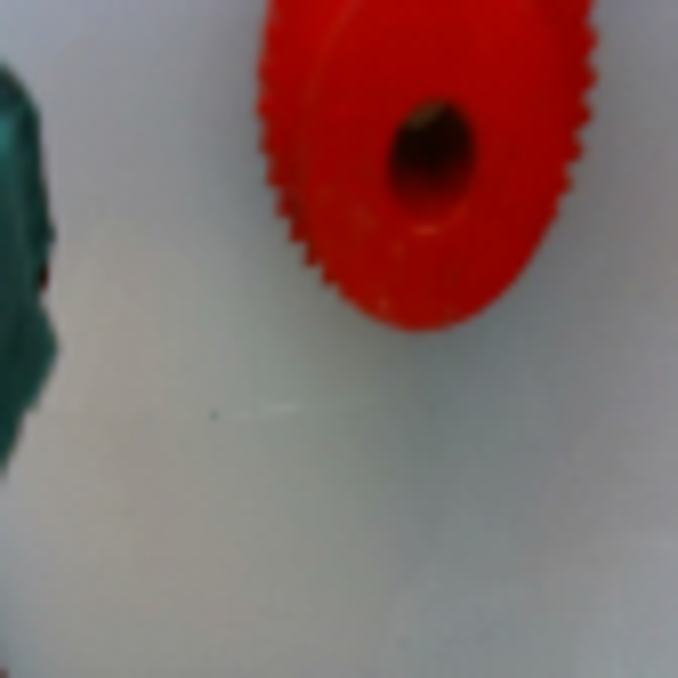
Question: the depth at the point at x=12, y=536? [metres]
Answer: Estimated at 0.378 metres.

